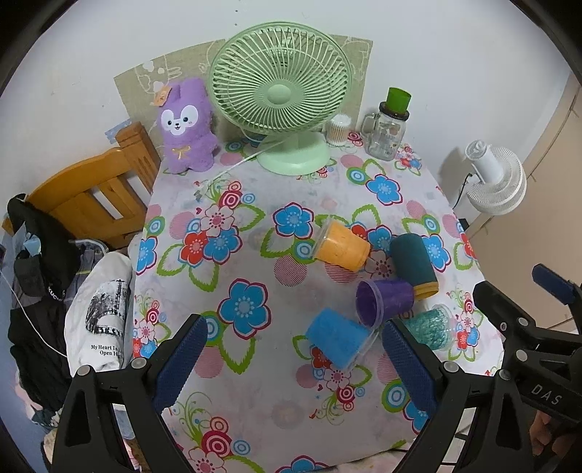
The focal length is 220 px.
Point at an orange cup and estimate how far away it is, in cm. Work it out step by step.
Location: (342, 246)
Opposite edges: (335, 265), (350, 229)
Size in pixels = sqrt((350 - 335)^2 + (265 - 229)^2) = 39 px
Actual size: about 6.0 cm
Distance from the camera = focal length * actual size / size in pixels = 220 * 6.0 / 39 = 33.8 cm
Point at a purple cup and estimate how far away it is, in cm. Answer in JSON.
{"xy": [384, 302], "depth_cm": 27.3}
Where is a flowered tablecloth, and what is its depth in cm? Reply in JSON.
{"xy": [255, 382], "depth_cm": 29.0}
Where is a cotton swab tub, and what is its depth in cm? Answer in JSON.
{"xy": [338, 129], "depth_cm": 47.7}
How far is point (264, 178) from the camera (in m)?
0.465
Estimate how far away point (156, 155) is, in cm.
48.4
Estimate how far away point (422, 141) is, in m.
0.618
